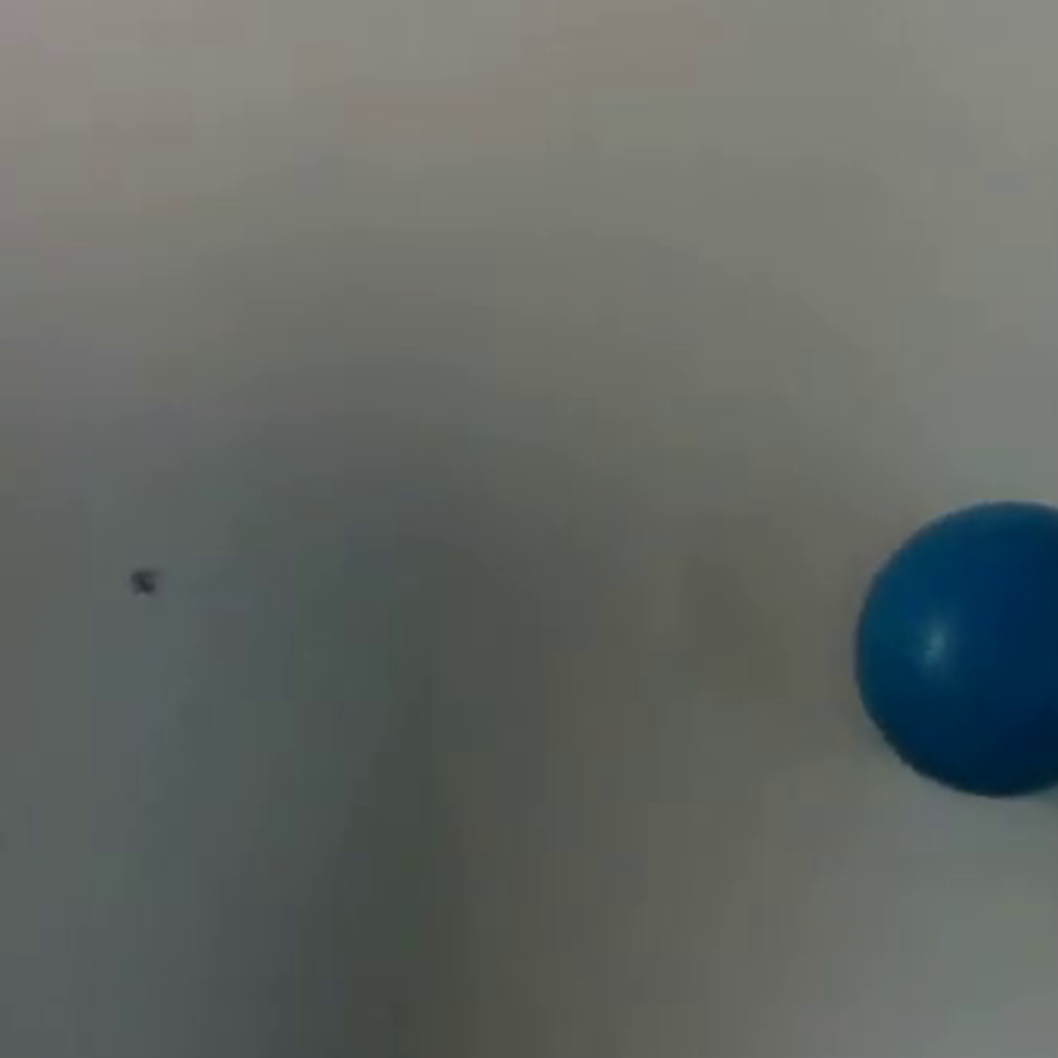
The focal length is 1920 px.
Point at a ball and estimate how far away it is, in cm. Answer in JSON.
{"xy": [1002, 649], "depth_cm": 26.9}
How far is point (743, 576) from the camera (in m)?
0.311
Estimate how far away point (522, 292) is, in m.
0.315
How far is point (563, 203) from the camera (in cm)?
31.6
